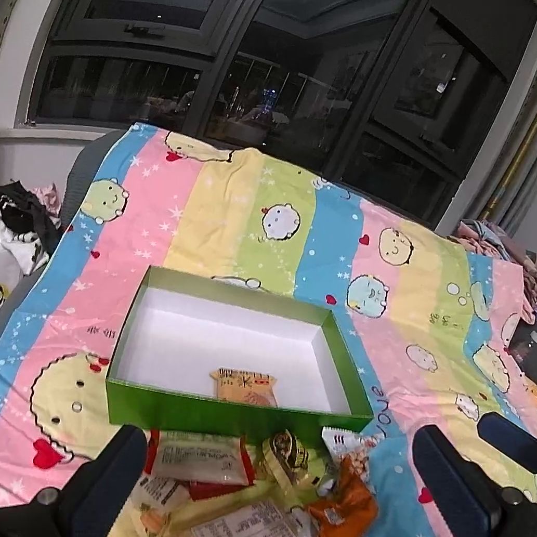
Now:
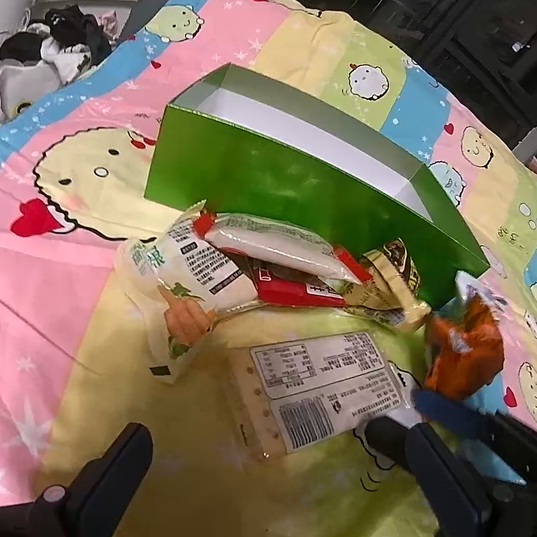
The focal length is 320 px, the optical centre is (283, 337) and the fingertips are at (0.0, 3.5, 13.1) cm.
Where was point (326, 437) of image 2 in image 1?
out of view
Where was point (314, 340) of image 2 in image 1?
[231, 513]
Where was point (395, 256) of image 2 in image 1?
[281, 447]
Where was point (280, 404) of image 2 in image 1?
out of view
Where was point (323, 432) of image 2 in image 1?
out of view
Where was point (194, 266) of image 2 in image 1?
[149, 490]
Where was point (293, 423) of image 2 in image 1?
out of view
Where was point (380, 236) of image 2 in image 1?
[274, 427]
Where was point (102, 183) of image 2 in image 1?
[80, 417]
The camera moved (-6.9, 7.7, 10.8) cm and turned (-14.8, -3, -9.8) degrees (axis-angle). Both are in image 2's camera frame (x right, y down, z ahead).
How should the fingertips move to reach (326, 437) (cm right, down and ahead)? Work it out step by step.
Match in image 1: out of view, so can't triangulate
Depth ≈ 14.3 cm
Right of the camera ≈ 2.0 cm
Down from the camera ≈ 4.7 cm
From the fingertips = (right, down, depth) - fingertips = (2.0, 4.7, 14.3) - (0.0, 3.5, 13.1) = (2.0, 1.2, 1.2) cm
Between the fingers? maybe
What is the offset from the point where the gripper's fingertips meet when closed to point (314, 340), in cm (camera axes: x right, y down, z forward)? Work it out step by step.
Match in image 1: (231, 513)
Lens distortion: too large to triangulate
Depth ≈ 17.1 cm
Right of the camera = (x - centre x) · depth / focal length = (314 - 283) · 17.1 / 320 = 1.7 cm
Down from the camera = (y - centre y) · depth / focal length = (340 - 337) · 17.1 / 320 = 0.2 cm
From the fingertips = (right, down, depth) - fingertips = (1.7, 0.2, 17.1) - (0.0, 3.5, 13.1) = (1.7, -3.3, 4.0) cm
Between the fingers? no
